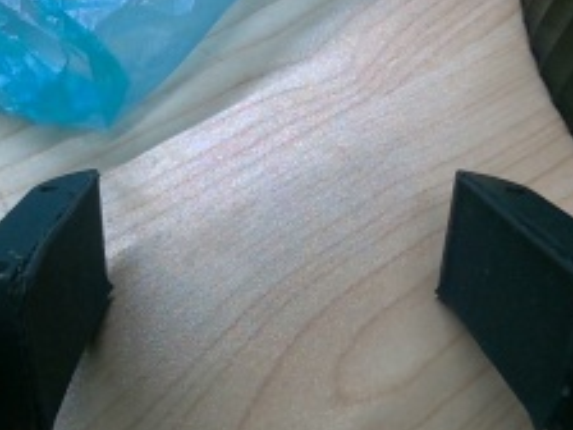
Relative to the camera, the surface at (372, 390) sits at a depth of 0.102 meters.
The range from the camera to the surface at (262, 246) is 0.113 meters.
In this image, the depth of the surface at (290, 211) is roughly 0.117 meters.
